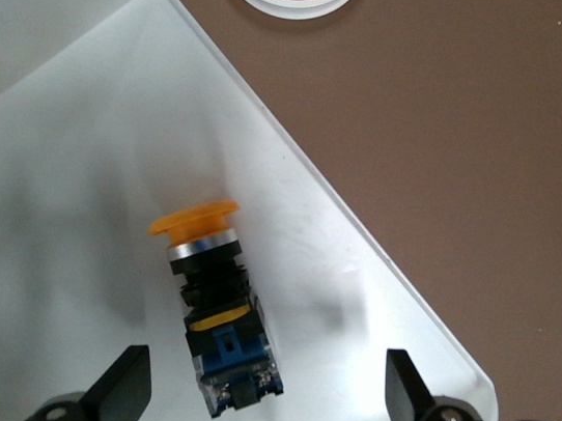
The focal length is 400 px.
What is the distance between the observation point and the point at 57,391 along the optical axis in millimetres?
188

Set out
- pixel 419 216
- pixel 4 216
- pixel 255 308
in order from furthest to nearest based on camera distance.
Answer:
pixel 419 216
pixel 4 216
pixel 255 308

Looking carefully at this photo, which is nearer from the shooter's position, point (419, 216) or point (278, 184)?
point (278, 184)

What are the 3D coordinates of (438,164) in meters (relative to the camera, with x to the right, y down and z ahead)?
(0.161, -0.047, 0.404)

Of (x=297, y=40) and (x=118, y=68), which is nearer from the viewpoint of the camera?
(x=118, y=68)

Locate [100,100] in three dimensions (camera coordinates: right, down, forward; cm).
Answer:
(-8.4, -5.1, 18.9)

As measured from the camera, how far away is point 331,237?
0.192m

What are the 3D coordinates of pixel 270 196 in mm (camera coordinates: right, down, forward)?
(-5, -7, 191)

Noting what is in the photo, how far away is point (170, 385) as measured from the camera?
0.626ft

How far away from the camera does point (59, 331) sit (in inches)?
7.40

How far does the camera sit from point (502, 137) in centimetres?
40.7

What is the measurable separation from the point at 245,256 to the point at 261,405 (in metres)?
0.073

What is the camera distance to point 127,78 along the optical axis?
18.9cm

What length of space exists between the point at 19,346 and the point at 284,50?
0.335 m

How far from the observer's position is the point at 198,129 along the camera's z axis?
19.0cm

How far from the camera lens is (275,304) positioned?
193 millimetres

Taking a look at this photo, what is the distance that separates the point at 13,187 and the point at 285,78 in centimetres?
27.8

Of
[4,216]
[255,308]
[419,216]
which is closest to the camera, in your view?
[255,308]

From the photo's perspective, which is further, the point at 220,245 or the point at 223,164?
the point at 223,164

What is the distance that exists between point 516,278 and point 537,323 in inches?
2.04

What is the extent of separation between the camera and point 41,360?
18.7cm

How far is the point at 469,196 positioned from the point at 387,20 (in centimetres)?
20.0

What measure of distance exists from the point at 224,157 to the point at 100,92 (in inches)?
2.54
